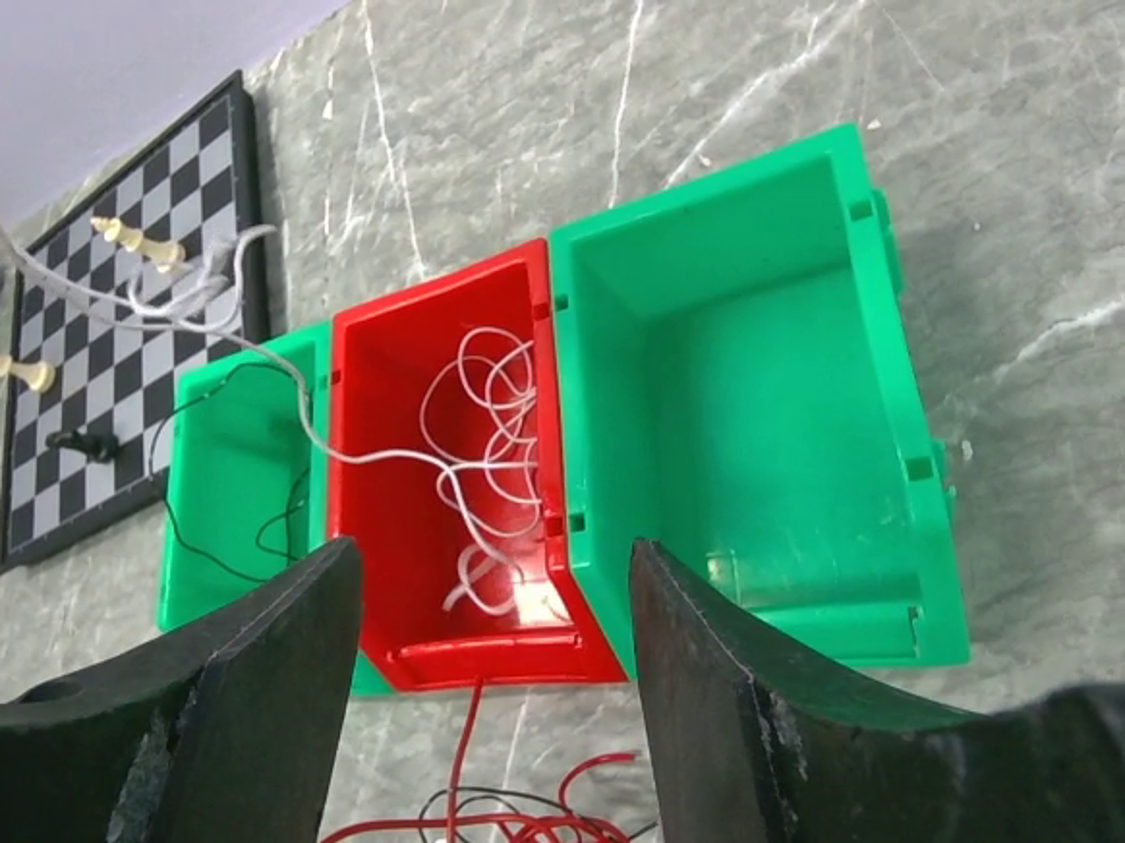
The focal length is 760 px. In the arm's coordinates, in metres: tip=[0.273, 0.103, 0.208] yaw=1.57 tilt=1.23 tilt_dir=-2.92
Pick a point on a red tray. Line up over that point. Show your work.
Red tray: pixel (397, 339)
Spot straight below the gripper: (777, 622)
Offset right in the picture ≈ -0.152 m
Offset up in the picture ≈ 0.138 m
Picture right, in the arm's axes = (cos(yaw), sin(yaw)) = (cos(1.57), sin(1.57)) = (0.001, 1.000)
Picture up, in the arm's axes = (-sin(yaw), cos(yaw)) = (-1.000, 0.001)
Move = offset right × picture right + offset up × picture up = -0.152 × (0.001, 1.000) + 0.138 × (-1.000, 0.001) = (-0.138, -0.152) m
Target = tip + move = (0.273, 0.103) + (-0.138, -0.152) = (0.135, -0.049) m
Distance to move = √((-0.138)² + (-0.152)²) = 0.205 m
Lined up before moving (within 0.02 m)? 0.205 ≥ 0.02, so no
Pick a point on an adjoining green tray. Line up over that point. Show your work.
Adjoining green tray: pixel (745, 426)
Spot straight below the gripper: (777, 622)
Offset right in the picture ≈ -0.005 m
Offset up in the picture ≈ 0.083 m
Picture right, in the arm's axes = (cos(yaw), sin(yaw)) = (cos(1.57), sin(1.57)) = (0.001, 1.000)
Picture up, in the arm's axes = (-sin(yaw), cos(yaw)) = (-1.000, 0.001)
Move = offset right × picture right + offset up × picture up = -0.005 × (0.001, 1.000) + 0.083 × (-1.000, 0.001) = (-0.083, -0.005) m
Target = tip + move = (0.273, 0.103) + (-0.083, -0.005) = (0.190, 0.098) m
Distance to move = √((-0.083)² + (-0.005)²) = 0.083 m
Lined up before moving (within 0.02 m)? 0.083 ≥ 0.02, so no
